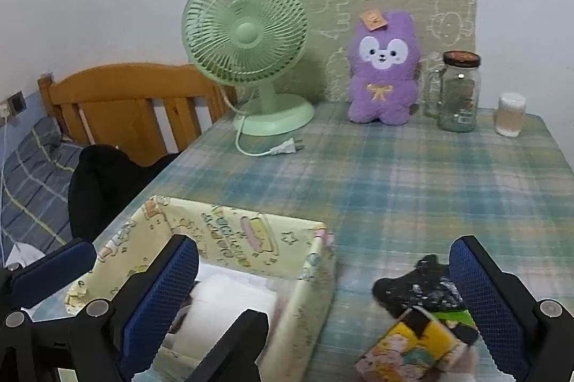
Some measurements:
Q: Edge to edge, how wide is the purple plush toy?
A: Something like 12.5 centimetres.
